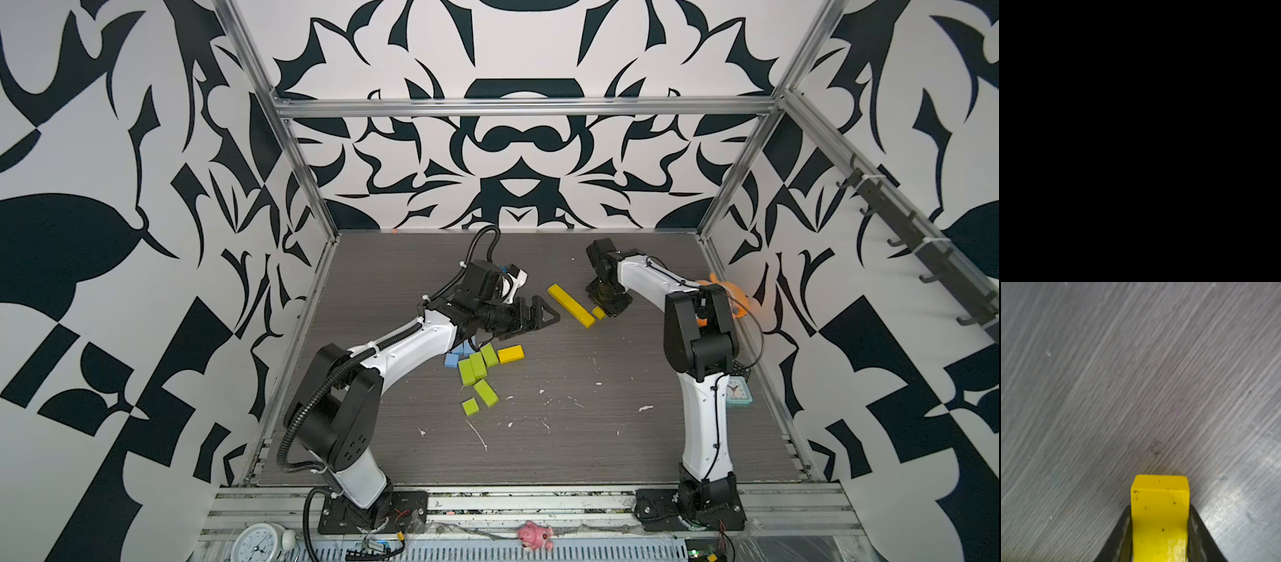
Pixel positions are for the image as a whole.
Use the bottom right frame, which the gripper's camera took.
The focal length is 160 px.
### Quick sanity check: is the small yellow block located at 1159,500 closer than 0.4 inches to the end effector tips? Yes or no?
no

